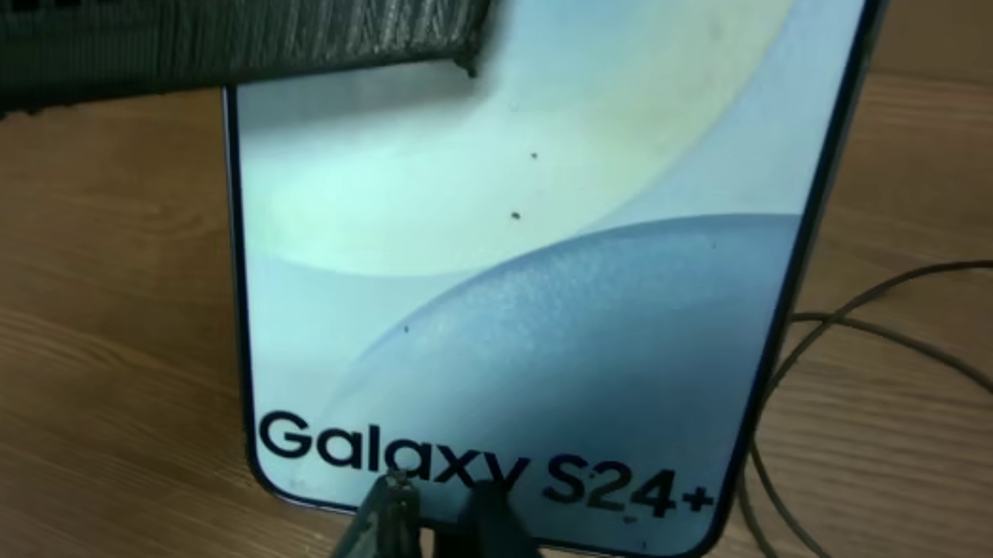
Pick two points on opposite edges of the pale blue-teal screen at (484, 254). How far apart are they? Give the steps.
Actual size: about 7.1 cm
Edge pixels: (236, 254), (807, 254)
Size in the image = 807 - 236 = 571 px
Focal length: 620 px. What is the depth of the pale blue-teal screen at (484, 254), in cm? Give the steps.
Distance from the camera = focal length * actual size / size in the image = 620 * 7.1 / 571 = 7.7 cm
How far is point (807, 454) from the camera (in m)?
0.39
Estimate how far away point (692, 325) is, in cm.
7.7
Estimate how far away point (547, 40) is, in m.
0.07
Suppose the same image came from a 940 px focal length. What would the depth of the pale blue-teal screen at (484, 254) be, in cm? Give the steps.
Distance from the camera = focal length * actual size / size in the image = 940 * 7.1 / 571 = 11.7 cm
